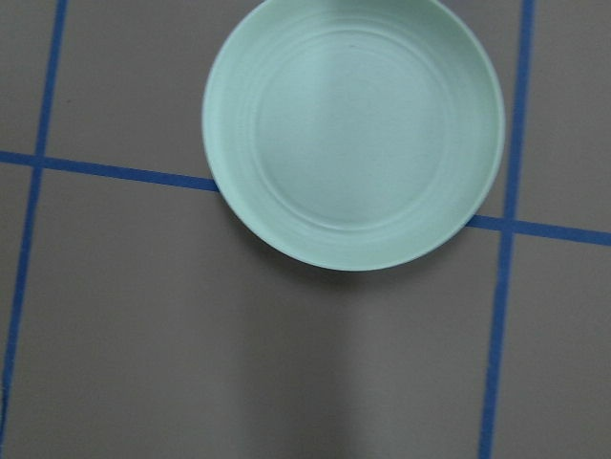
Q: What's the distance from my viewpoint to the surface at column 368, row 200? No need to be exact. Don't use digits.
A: Thirty-six centimetres.
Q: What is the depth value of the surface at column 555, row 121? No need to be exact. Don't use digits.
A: Thirty-six centimetres.
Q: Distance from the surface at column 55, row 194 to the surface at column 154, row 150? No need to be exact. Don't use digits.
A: Ten centimetres.
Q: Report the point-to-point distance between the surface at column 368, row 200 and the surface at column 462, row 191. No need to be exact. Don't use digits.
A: Seven centimetres.
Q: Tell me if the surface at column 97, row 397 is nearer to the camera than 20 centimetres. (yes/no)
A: No.
